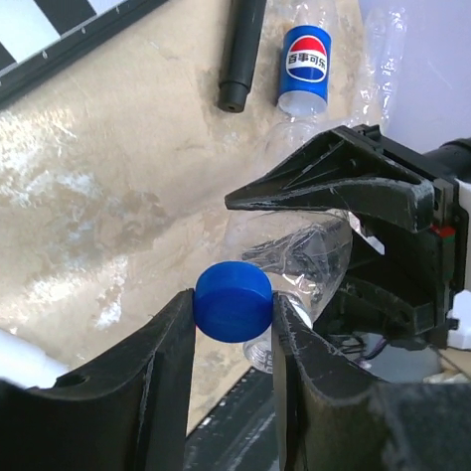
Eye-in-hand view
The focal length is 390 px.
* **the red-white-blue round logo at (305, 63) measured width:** 0.044 m
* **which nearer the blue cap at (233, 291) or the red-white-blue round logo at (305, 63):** The blue cap
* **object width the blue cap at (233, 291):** 0.027 m
